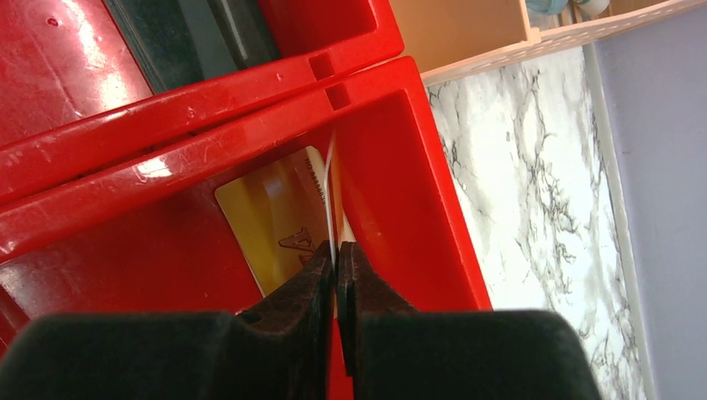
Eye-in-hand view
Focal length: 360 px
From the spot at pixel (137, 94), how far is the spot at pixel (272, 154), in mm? around 59 mm
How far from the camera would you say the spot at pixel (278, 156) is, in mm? around 173 mm
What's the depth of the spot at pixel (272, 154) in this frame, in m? around 0.171 m
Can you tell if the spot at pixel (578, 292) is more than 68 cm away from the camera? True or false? false
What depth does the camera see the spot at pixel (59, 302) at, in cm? around 13.3 cm
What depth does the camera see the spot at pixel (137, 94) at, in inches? around 5.7 in
